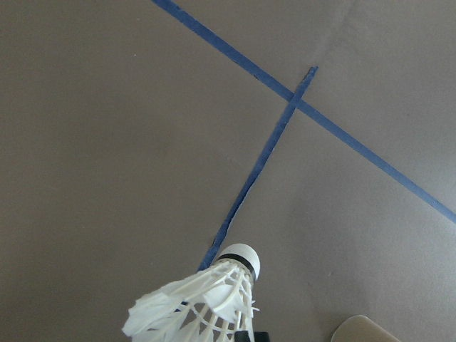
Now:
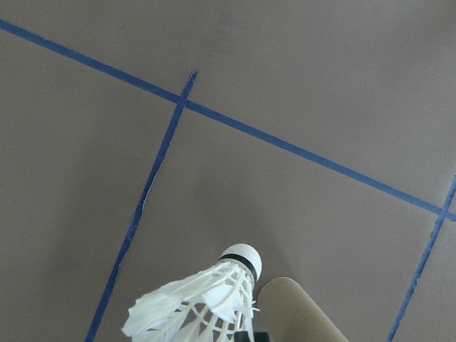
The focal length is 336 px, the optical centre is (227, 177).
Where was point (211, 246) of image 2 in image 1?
[295, 280]
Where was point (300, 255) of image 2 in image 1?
[379, 293]
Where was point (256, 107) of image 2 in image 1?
[368, 122]
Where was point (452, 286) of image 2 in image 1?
out of view
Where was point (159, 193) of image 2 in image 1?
[249, 211]
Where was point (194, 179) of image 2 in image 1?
[291, 197]
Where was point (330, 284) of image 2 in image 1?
[399, 325]
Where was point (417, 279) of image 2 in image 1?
out of view
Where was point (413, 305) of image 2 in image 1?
out of view
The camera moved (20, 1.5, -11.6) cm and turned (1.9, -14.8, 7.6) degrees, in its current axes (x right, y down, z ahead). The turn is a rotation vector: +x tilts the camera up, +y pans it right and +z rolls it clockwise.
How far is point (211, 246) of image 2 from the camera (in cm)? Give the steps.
In image 1: (295, 280)
Lens distortion: small
Without the rotation = (295, 280) rotated by (-1.9, 14.8, -7.6) degrees = (410, 286)
Shift in x = 410 − 211 = 199 px
Pixels from centre = 410 − 227 = 183 px
Depth = (focal length × move right − pixels from centre × move ahead) / shift = (336 × 20 − 183 × (-11.6)) / 199 = (6720 − (-2122.8)) / 199 = 8842.8 / 199 = 44.4 cm
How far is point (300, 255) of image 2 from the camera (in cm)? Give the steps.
In image 1: (379, 293)
Lens distortion: small
Without the rotation = (379, 293) rotated by (-1.9, 14.8, -7.6) degrees = (522, 296)
Shift in x = 522 − 300 = 222 px
Pixels from centre = 522 − 227 = 295 px
Depth = (focal length × move right − pixels from centre × move ahead) / shift = (336 × 20 − 295 × (-11.6)) / 222 = (6720 − (-3422)) / 222 = 10142 / 222 = 45.7 cm
